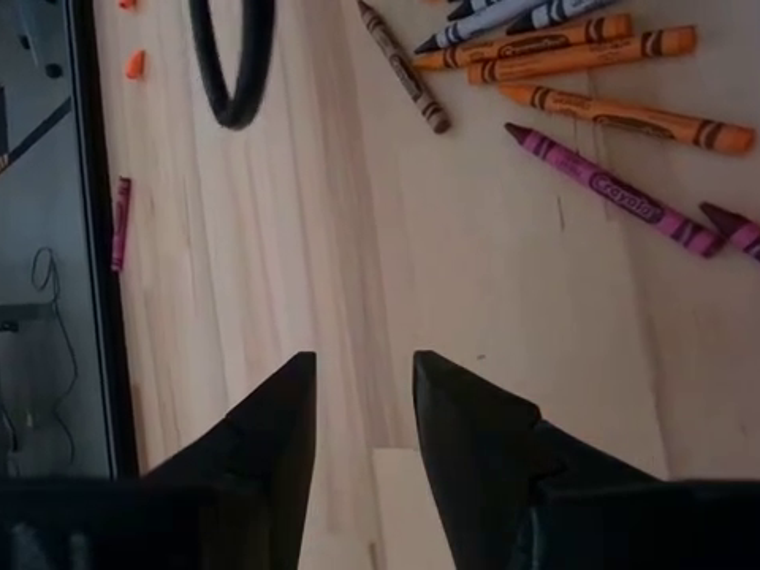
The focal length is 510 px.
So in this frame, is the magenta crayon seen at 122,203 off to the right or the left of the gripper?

left

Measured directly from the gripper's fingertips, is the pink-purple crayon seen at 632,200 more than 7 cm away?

yes

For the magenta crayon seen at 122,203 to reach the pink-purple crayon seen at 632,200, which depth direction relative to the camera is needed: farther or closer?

closer

